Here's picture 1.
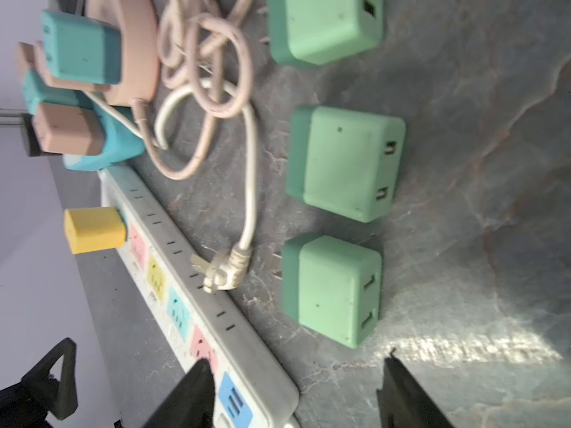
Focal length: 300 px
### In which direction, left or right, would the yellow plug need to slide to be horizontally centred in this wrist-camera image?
Right.

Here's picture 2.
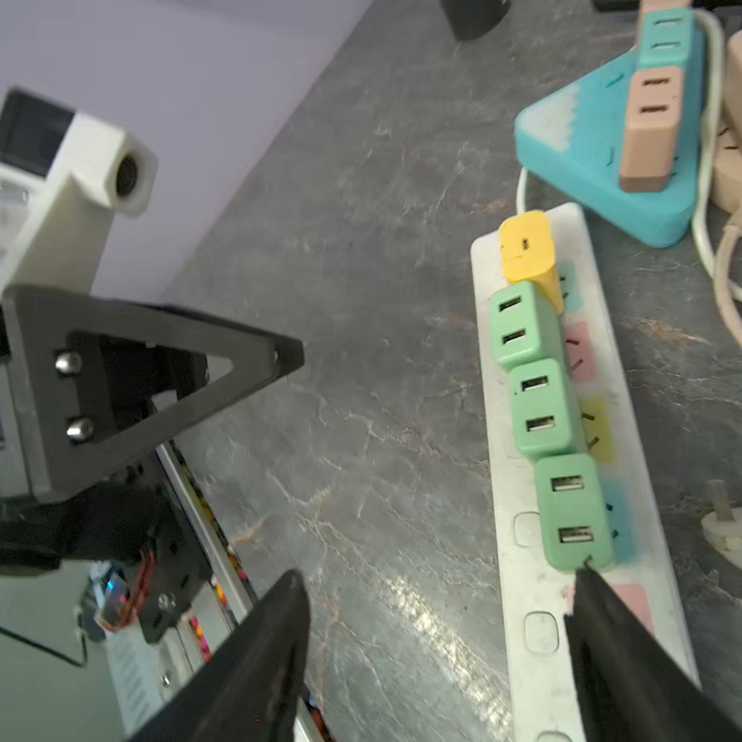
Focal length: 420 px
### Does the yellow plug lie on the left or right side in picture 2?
Right.

